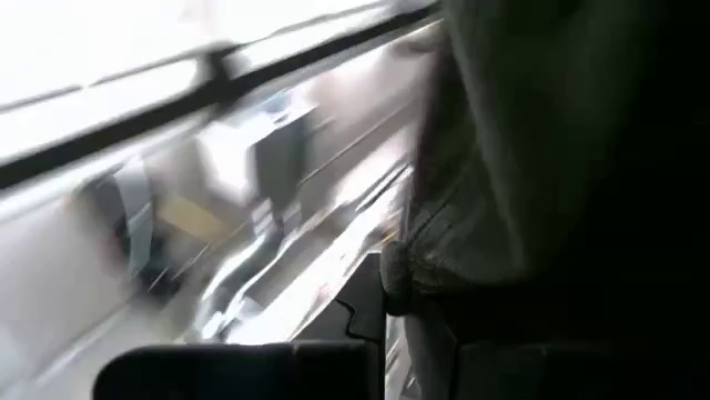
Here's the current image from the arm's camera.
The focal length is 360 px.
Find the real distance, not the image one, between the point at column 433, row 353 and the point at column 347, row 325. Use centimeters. 2.0 centimetres
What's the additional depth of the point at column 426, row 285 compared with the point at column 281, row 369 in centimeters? 4.8 centimetres
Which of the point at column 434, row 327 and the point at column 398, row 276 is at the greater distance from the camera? The point at column 398, row 276
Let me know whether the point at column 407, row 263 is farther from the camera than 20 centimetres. Nope
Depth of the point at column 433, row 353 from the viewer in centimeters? 7.2 centimetres
